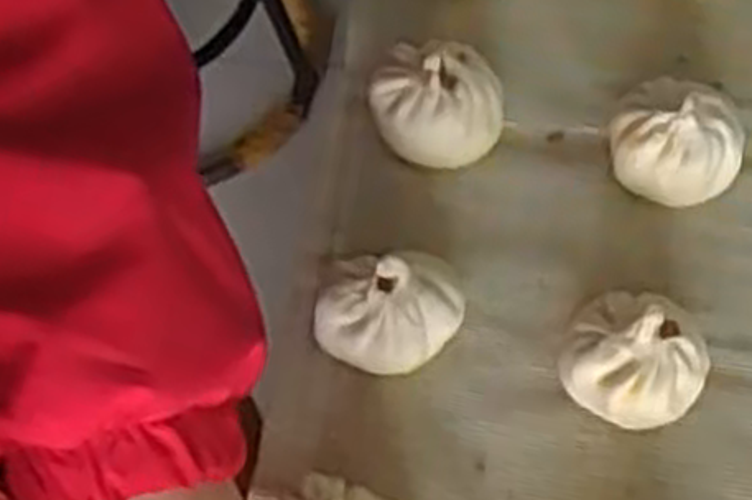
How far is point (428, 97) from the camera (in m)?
0.525
